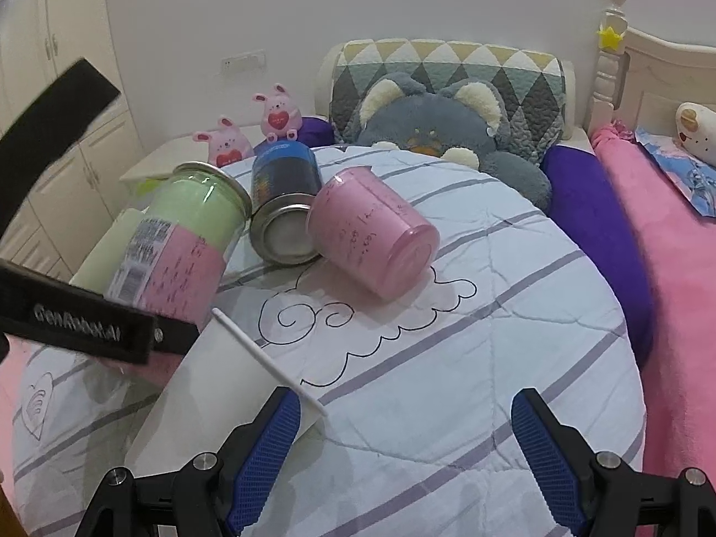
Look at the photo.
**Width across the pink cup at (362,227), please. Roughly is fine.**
6 cm

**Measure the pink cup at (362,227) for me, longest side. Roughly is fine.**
8 cm

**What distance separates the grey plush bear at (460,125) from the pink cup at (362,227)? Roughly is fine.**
66 cm

